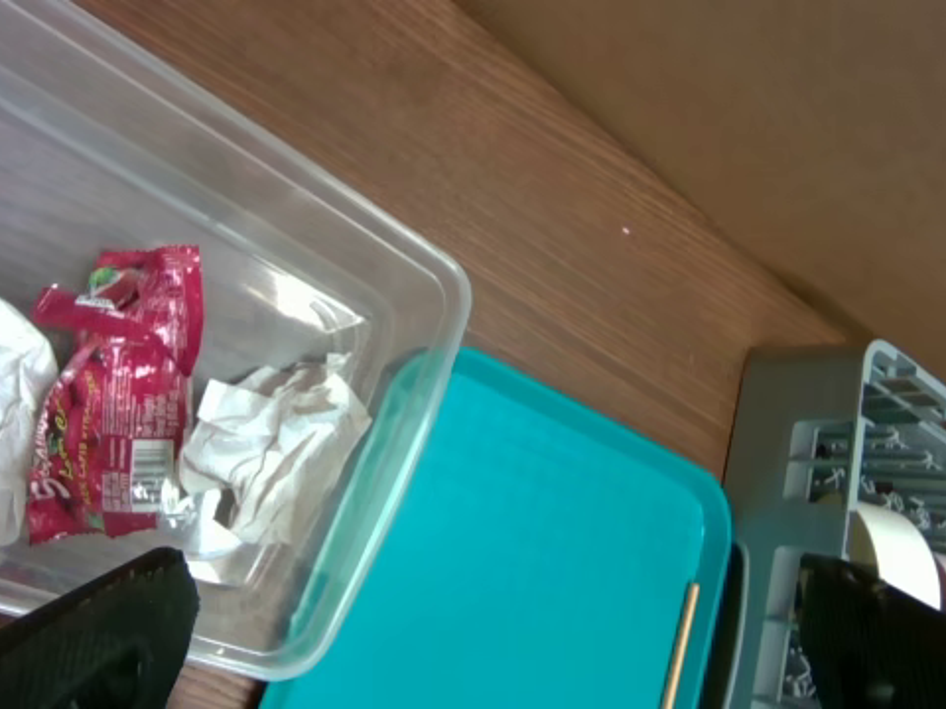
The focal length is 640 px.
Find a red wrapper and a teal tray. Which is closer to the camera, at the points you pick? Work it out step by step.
Red wrapper: at (115, 420), depth ~ 28.6 cm
Teal tray: at (562, 524), depth ~ 43.0 cm
Comparison: 28.6 < 43.0
Closer: red wrapper
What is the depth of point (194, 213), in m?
0.331
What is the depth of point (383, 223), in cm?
27.9
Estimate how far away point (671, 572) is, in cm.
47.4
